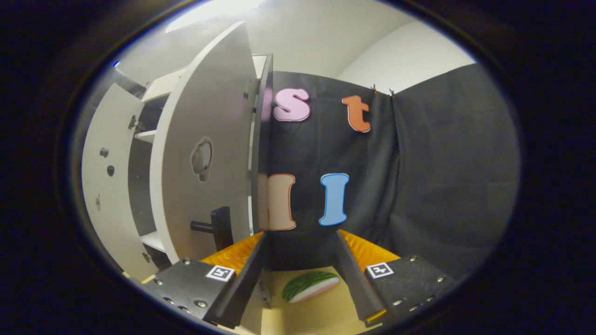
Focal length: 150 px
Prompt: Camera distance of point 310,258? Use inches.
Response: Around 29.3in.

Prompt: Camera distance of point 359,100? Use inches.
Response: Around 31.3in.

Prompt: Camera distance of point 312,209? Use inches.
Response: Around 28.8in.

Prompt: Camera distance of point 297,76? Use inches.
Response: Around 29.4in.

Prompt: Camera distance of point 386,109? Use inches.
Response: Around 32.4in.

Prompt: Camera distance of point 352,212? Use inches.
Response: Around 30.2in.

